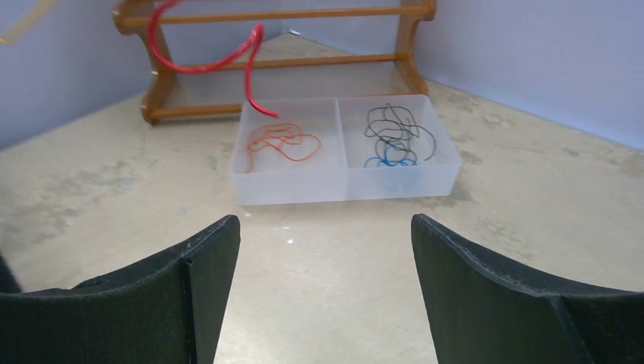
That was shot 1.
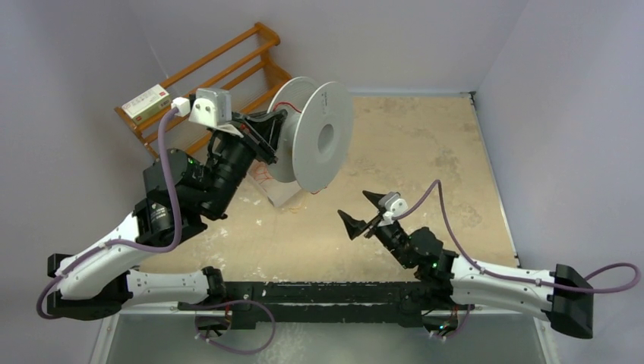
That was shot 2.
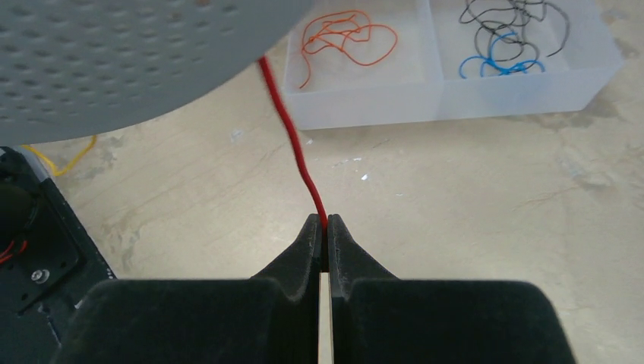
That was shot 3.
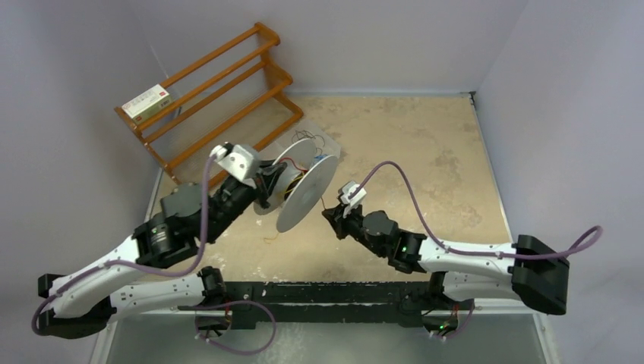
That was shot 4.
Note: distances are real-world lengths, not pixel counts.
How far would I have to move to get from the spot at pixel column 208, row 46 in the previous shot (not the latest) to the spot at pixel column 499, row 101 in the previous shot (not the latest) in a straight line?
12.1 in.
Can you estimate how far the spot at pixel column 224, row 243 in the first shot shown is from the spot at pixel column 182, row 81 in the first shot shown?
25.4 in.
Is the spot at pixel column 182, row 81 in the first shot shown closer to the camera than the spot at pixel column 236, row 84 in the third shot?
No.
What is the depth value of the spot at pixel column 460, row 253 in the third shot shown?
10.9 in.
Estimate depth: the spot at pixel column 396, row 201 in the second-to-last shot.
11.9 in.
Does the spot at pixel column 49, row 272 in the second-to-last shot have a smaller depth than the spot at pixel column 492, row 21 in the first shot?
Yes.
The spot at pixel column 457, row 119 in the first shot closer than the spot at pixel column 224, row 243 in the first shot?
No.
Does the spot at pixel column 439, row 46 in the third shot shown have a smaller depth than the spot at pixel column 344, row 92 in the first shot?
Yes.
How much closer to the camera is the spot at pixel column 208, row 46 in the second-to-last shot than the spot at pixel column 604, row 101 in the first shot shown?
18.5 in.
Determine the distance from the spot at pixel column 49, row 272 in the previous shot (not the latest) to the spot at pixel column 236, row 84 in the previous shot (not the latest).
10.7 in.
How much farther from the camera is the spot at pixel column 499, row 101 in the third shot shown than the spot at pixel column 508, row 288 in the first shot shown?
9.2 in.
